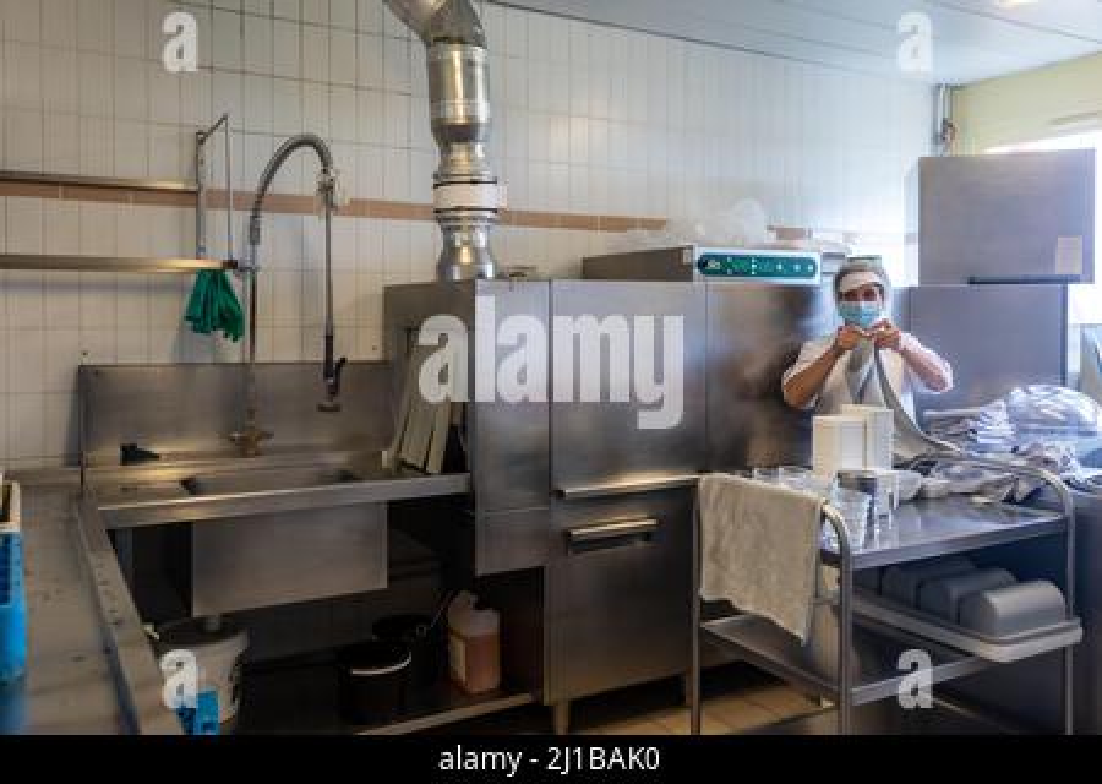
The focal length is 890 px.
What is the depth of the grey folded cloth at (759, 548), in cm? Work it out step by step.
Opposite edges: (702, 476), (805, 640)
Real size: about 43.5 cm
Size in pixels = sqrt((805 - 702)^2 + (640 - 476)^2) = 194 px
Depth = focal length * real size / size in pixels = 890 * 43.5 / 194 = 199.6 cm
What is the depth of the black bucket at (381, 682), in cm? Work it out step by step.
Opposite edges: (376, 639), (376, 724)
Real size: about 23.1 cm
Size in pixels = 724 - 639 = 85 px
Depth = focal length * real size / size in pixels = 890 * 23.1 / 85 = 241.9 cm
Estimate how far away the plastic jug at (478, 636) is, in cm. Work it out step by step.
Opposite edges: (470, 592), (473, 695)
Real size: about 30.6 cm
Size in pixels = sqrt((473 - 470)^2 + (695 - 592)^2) = 103 px
Depth = focal length * real size / size in pixels = 890 * 30.6 / 103 = 264.4 cm
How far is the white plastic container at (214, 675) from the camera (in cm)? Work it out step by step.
Opposite edges: (220, 617), (221, 731)
Real size: about 30.3 cm
Size in pixels = sqrt((221 - 220)^2 + (731 - 617)^2) = 114 px
Depth = focal length * real size / size in pixels = 890 * 30.3 / 114 = 236.6 cm
